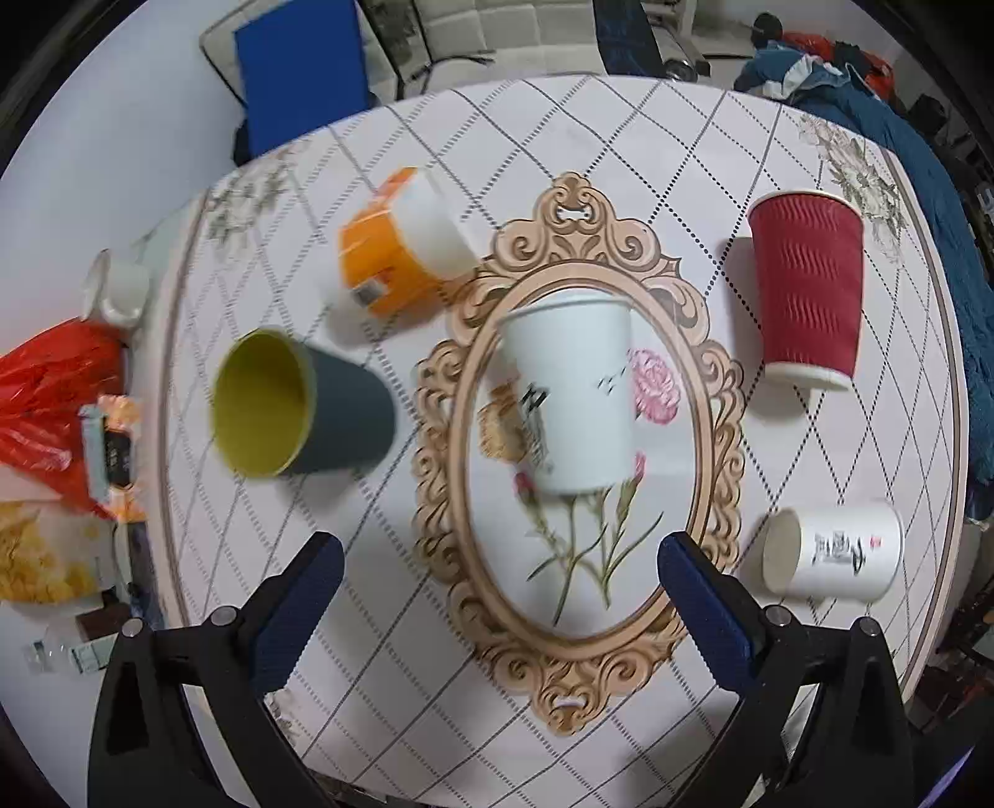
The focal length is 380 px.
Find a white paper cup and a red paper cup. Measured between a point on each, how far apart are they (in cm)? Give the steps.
White paper cup: pixel (567, 343), depth ≈ 16.6 cm
Red paper cup: pixel (812, 304), depth ≈ 14.9 cm
Gap in the image plane ≈ 14.5 cm
Depth gap = 16.6 - 14.9 = 1.7 cm
Total distance = sqrt(gap in the image plane^2 + depth gap^2) = sqrt(14.5^2 + 1.7^2) = 14.6 cm
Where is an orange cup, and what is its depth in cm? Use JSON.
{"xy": [405, 245], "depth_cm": 17.9}
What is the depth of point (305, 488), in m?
0.256
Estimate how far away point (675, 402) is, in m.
0.218
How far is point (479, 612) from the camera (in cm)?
23.3
